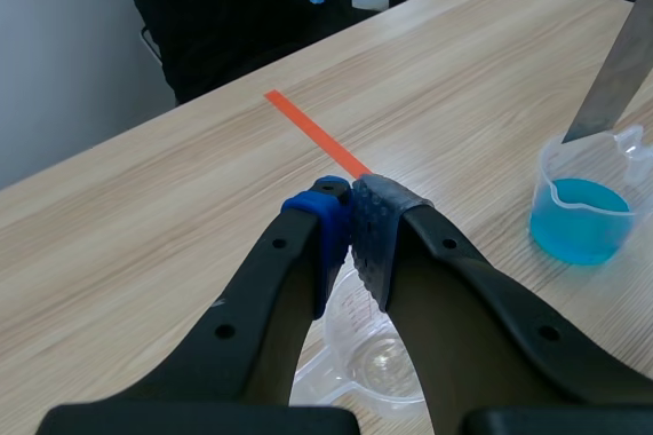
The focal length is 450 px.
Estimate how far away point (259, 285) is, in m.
0.075
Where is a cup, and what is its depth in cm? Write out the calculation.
Pixel: (603, 183)
Edges: (602, 133), (602, 262)
Size in pixels = 262 − 133 = 129 px
True size ≈ 10.9 cm
Distance from the camera = focal length × true size / size in pixels = 450 × 10.9 / 129 = 38.0 cm
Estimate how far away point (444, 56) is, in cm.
63.5
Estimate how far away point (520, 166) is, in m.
0.474
